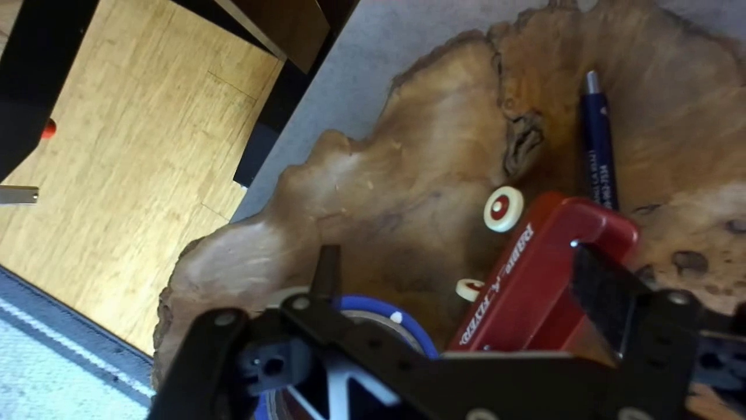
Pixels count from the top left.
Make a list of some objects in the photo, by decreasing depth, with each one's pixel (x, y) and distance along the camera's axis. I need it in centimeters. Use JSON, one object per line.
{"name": "blue rug", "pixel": [56, 363], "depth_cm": 122.8}
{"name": "wooden burl slab", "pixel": [477, 114], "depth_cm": 19.6}
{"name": "blue pen", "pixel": [598, 148], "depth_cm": 19.2}
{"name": "red toy wagon", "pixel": [526, 301], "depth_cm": 18.3}

